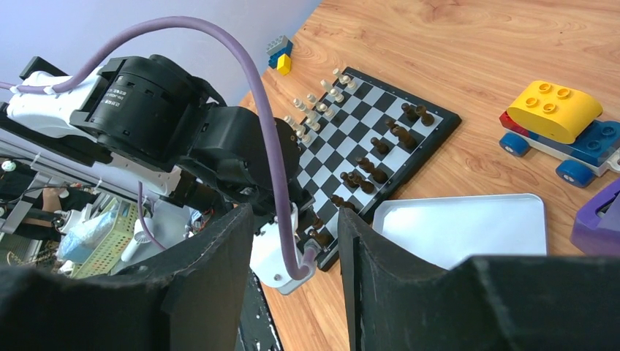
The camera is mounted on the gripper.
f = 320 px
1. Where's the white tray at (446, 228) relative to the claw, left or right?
right
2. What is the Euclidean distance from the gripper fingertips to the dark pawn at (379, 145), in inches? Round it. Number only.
13
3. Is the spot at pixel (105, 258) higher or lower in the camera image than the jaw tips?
lower
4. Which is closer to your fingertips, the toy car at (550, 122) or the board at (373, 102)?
toy car
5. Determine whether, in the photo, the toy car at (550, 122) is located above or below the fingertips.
above
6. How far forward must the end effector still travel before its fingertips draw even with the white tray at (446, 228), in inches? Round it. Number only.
4
